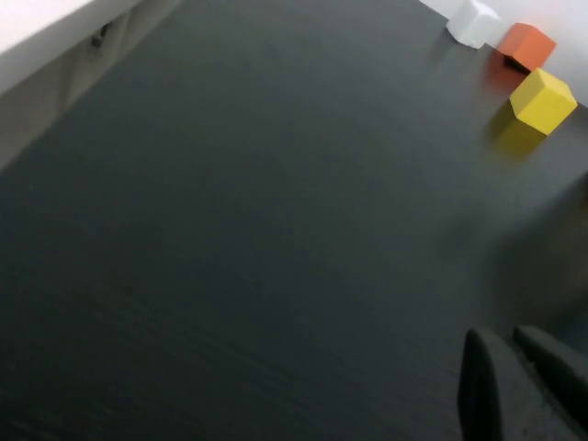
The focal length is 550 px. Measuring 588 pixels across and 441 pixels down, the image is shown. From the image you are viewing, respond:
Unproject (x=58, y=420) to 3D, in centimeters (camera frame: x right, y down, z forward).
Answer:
(-6.1, 5.0, 14.6)

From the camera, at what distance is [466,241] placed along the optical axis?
0.309 m

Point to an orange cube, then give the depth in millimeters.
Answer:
(525, 44), 598 millimeters

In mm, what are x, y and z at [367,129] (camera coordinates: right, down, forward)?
(48, -62, 346)

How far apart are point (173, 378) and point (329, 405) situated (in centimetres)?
5.5

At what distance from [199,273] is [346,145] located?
14.8 cm

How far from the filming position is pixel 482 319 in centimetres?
26.6

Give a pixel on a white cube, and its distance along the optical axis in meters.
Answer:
(475,22), 0.553 meters

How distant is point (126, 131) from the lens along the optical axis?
237mm

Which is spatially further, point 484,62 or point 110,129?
point 484,62

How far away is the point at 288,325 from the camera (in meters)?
0.206

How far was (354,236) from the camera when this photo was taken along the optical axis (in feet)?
0.861

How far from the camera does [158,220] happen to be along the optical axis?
21.1 cm

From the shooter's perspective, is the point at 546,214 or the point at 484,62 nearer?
the point at 546,214

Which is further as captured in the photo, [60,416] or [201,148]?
[201,148]

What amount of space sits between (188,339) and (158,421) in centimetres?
3.0

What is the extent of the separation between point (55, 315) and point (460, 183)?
0.873 feet

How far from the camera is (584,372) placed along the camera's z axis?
0.297 ft

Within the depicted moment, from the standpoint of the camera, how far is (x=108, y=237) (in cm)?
19.5

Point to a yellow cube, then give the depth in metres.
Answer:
(542, 100), 0.484 metres
